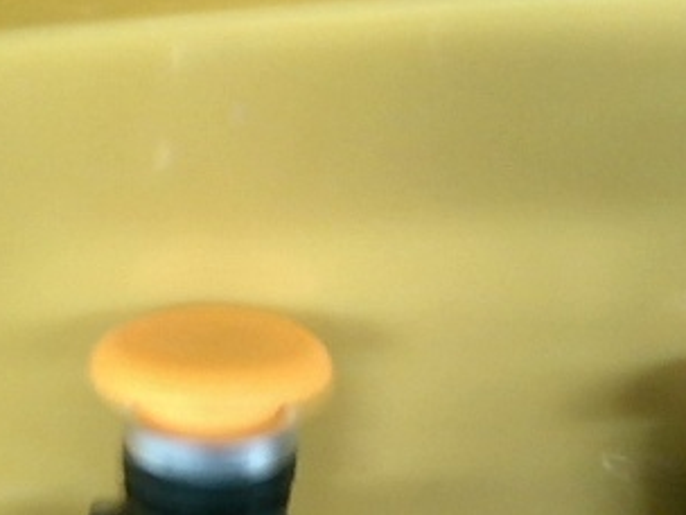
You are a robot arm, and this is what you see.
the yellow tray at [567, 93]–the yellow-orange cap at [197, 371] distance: 3.1 in
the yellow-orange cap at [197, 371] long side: 1.6 in
